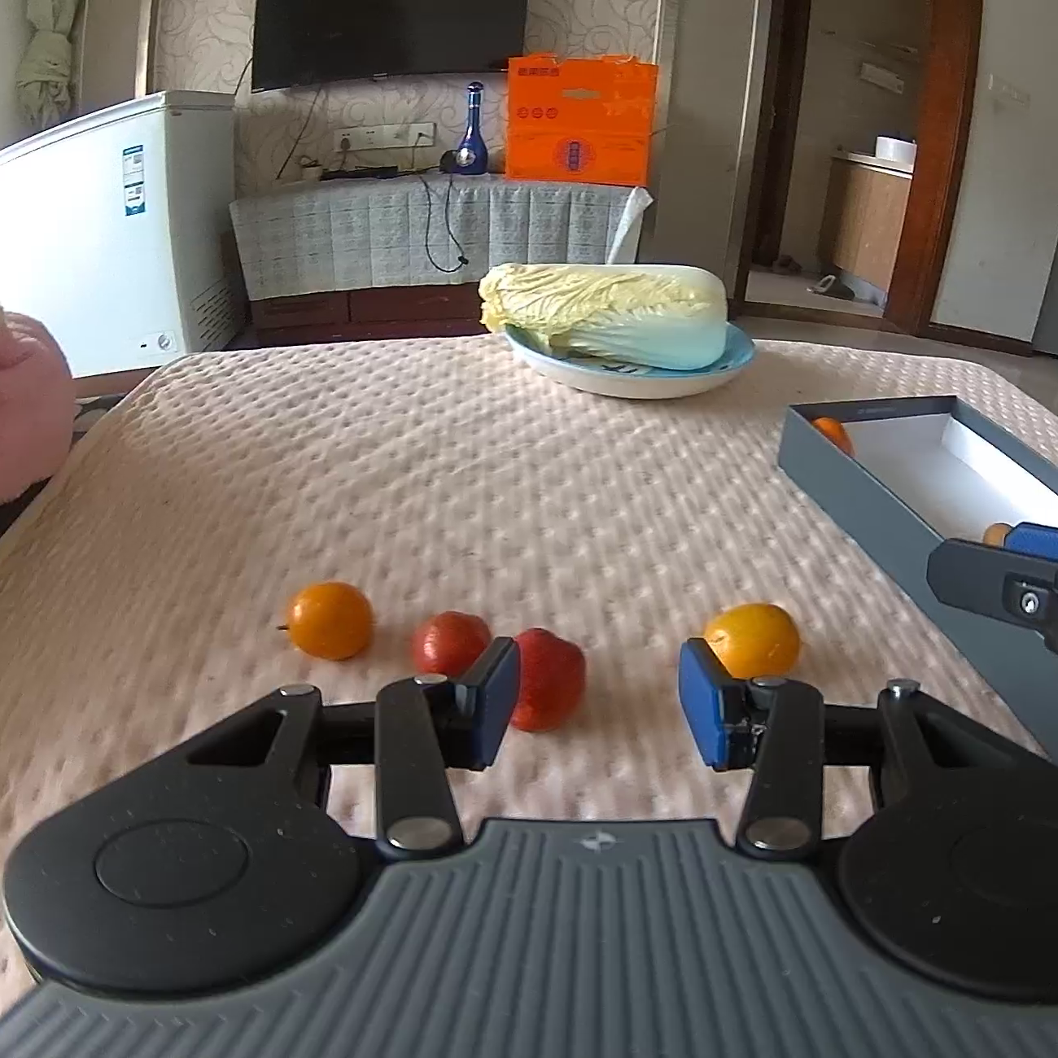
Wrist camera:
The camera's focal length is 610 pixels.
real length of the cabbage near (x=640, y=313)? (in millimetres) 191
